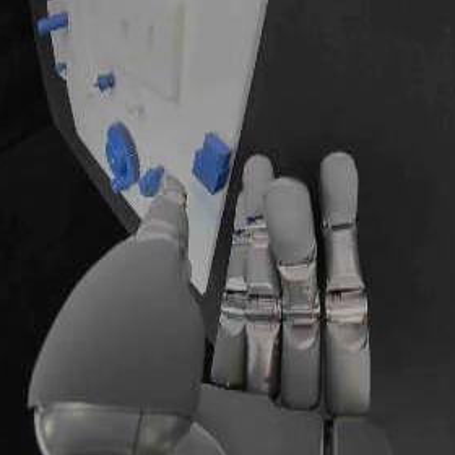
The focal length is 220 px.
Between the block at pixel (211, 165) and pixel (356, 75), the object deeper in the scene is the block at pixel (211, 165).
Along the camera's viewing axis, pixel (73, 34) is 20.9 centimetres out.
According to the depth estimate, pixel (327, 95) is 10.2 centimetres from the camera.
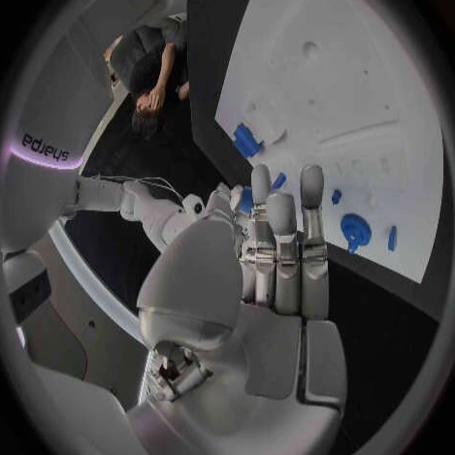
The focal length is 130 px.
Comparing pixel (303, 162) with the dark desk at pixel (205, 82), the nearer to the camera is pixel (303, 162).
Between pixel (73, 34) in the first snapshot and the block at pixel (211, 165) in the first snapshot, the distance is 25.9 centimetres.
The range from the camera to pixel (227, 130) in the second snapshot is 30.2 centimetres.
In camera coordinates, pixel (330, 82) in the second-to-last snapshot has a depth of 9.8 centimetres.
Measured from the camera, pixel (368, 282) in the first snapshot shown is 12.8 centimetres away.
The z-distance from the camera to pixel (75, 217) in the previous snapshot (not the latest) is 72.7 centimetres.
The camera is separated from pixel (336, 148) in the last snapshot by 12.2 centimetres.
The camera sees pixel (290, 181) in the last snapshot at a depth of 25.3 centimetres.
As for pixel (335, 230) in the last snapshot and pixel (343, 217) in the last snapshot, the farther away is pixel (335, 230) in the last snapshot.
